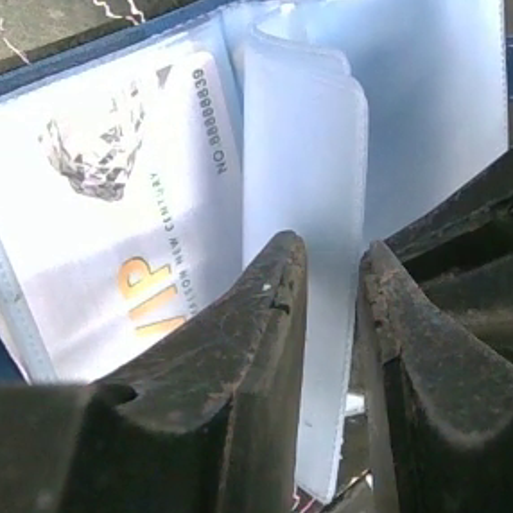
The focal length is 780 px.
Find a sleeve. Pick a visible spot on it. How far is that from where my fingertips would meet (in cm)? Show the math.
Where the fingertips would meet: pixel (328, 250), depth ≈ 14.9 cm
Sleeve: pixel (304, 169), depth ≈ 15.3 cm
Forward = object depth - fingertip depth = 15.3 - 14.9 = 0.4 cm
Right of the fingertips ≈ -0.5 cm
Down from the fingertips ≈ -1.5 cm
Total distance = √(forward² + right² + down²) = √(0.4² + (-0.5)² + (-1.5)²) = 1.6 cm
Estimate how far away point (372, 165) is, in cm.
18.9
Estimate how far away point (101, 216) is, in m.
0.16
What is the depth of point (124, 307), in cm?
16.3
